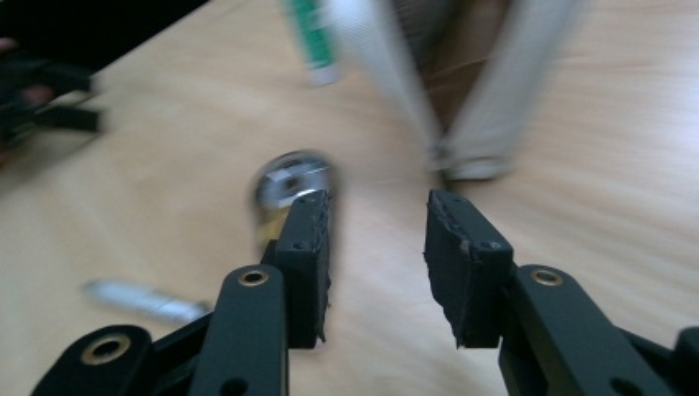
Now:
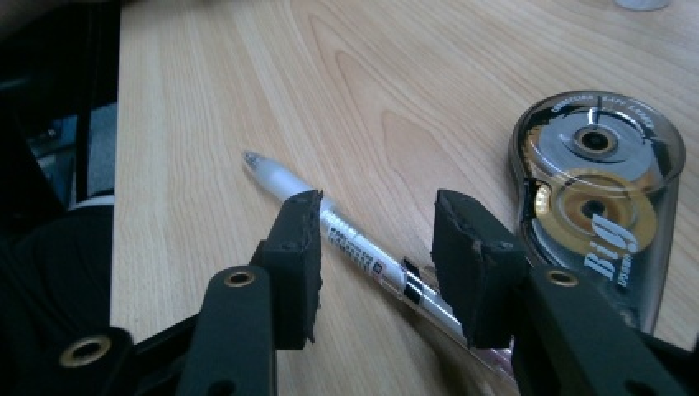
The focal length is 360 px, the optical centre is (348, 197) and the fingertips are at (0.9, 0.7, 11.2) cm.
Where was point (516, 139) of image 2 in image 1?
[254, 193]
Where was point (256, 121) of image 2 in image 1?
[93, 256]
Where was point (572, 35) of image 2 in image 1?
[290, 116]
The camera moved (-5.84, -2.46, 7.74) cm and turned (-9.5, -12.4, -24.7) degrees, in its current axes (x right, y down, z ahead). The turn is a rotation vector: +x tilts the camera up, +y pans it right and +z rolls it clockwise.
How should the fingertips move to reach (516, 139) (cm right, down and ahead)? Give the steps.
Same point in image 1: (254, 193)
Lens distortion: small
Without the rotation = (254, 193) rotated by (9.5, 12.4, 24.7) degrees = (353, 113)
Parallax in x = 353 − 516 = -163 px
Pixels from centre = 353 − 348 = 5 px
Depth = (focal length × move right − pixels from centre × move ahead) / parallax = (360 × (-5.84) − 5 × 7.74) / (-163) = (-2102.4 − 38.7) / (-163) = -2141.1 / (-163) = 13.1 cm
Right of the camera = (x − centre x) × depth / focal length = (516 − 348) × 13.1 / 360 = 6.1 cm
Down from the camera = (y − centre y) × depth / focal length = (139 − 197) × 13.1 / 360 = -2.1 cm
From the fingertips = (right, down, depth) − fingertips = (6.1, -2.1, 13.1) − (0.9, 0.7, 11.2) = (5.2, -2.8, 1.9) cm
Between the fingers? no
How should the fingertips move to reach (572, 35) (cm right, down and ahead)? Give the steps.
Same point in image 1: (290, 116)
Lens distortion: small
Without the rotation = (290, 116) rotated by (9.5, 12.4, 24.7) degrees = (420, 51)
Parallax in x = 420 − 572 = -152 px
Pixels from centre = 420 − 348 = 72 px
Depth = (focal length × move right − pixels from centre × move ahead) / parallax = (360 × (-5.84) − 72 × 7.74) / (-152) = (-2102.4 − 557.28) / (-152) = -2659.68 / (-152) = 17.5 cm
Right of the camera ≈ 11.0 cm
Down from the camera ≈ -8.0 cm
From the fingertips = (right, down, depth) − fingertips = (11.0, -8.0, 17.5) − (0.9, 0.7, 11.2) = (10.1, -8.7, 6.3) cm
Between the fingers? no
